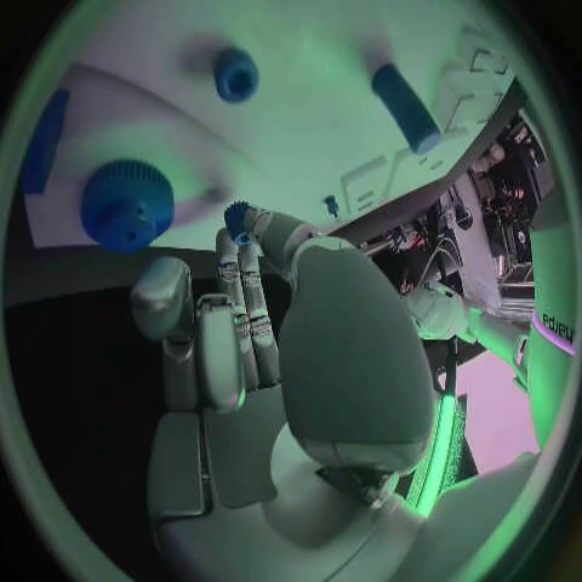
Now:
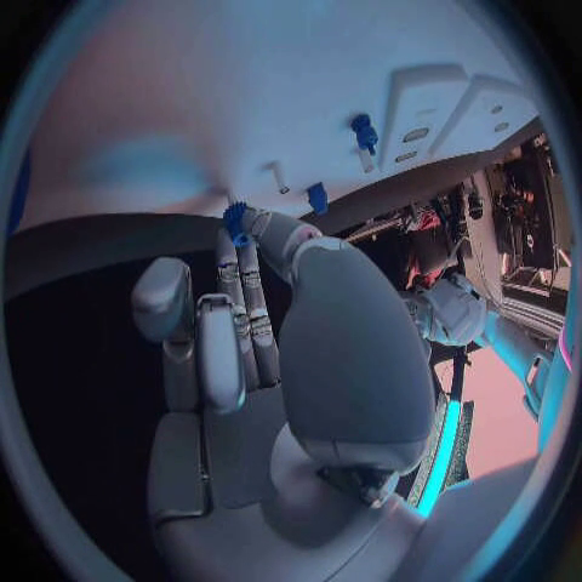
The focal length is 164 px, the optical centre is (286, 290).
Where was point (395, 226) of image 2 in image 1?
[388, 247]
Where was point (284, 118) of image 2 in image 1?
[288, 208]
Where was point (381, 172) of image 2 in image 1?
[353, 216]
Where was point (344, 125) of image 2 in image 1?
[320, 203]
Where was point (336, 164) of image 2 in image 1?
[319, 219]
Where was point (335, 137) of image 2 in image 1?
[316, 209]
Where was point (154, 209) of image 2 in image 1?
[214, 249]
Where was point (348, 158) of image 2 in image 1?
[326, 215]
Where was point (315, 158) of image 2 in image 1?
[306, 219]
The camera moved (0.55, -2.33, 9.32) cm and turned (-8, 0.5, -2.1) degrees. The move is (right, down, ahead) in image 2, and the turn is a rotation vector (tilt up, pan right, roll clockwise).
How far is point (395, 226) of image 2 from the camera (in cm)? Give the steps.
Same point in image 1: (388, 247)
Lens distortion: too large to triangulate
Estimated depth: about 122.0 cm
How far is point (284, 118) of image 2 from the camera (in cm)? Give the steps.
Same point in image 1: (288, 208)
Lens distortion: too large to triangulate
Estimated depth: about 6.9 cm
